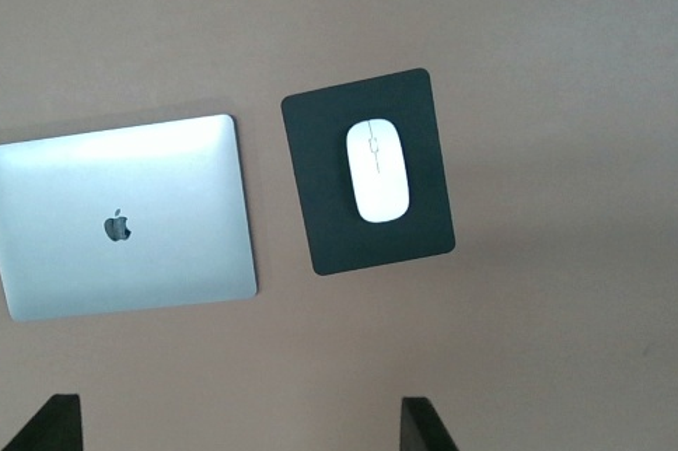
the laptop at (x=119, y=220) distance from viewpoint: 62.9 centimetres
the white mouse at (x=374, y=143) distance from viewpoint: 57.9 centimetres
the white mouse at (x=374, y=143) breadth: 5.7 centimetres
object length the white mouse at (x=374, y=143): 11.1 centimetres
